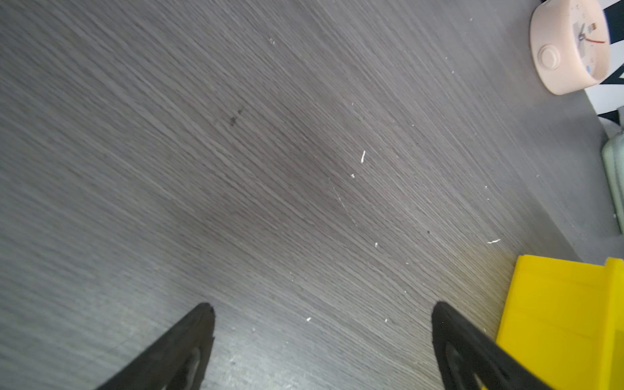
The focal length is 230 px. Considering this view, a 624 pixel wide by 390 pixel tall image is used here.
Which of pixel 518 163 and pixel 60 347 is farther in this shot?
pixel 518 163

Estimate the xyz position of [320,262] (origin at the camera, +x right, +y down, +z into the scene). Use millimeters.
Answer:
(6, 46, 164)

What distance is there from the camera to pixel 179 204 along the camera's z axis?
5.13 inches

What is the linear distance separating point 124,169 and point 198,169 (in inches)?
1.39

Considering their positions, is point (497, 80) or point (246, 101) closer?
point (246, 101)

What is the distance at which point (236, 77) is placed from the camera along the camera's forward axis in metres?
0.147

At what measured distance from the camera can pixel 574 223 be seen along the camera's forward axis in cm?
33.6

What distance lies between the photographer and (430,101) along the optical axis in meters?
0.218

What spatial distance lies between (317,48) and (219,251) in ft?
0.504

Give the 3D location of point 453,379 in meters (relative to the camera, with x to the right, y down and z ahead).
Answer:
(0.050, 0.061, 0.081)

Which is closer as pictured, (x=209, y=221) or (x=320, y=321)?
(x=209, y=221)

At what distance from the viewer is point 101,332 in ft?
0.376

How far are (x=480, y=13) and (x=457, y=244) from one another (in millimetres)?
258

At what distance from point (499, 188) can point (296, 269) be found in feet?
0.838

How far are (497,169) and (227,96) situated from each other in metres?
0.295

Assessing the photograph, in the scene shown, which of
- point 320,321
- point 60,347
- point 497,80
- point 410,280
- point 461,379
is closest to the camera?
point 461,379

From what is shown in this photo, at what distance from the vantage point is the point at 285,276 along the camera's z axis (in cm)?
15.3

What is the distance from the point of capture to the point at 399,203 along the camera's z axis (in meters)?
0.196

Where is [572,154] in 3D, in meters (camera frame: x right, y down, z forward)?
(0.409, -0.059, 0.346)

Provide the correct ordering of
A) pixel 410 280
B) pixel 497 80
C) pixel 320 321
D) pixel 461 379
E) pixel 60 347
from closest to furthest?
pixel 461 379 < pixel 60 347 < pixel 320 321 < pixel 410 280 < pixel 497 80

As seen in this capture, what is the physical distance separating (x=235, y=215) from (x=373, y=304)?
125 millimetres

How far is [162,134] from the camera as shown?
12.9 centimetres

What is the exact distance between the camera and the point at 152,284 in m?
0.124
